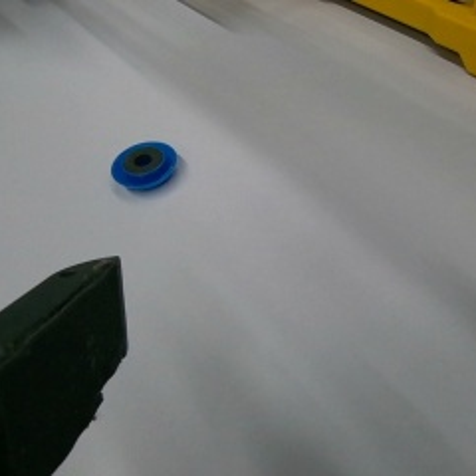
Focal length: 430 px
Please check if the blue disc's width goes beyond 0.05 meters. Answer in JSON.
Answer:
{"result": false}
So how far away from us is the blue disc in this picture? (in m) Answer in JSON.
Answer:
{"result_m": 0.195}
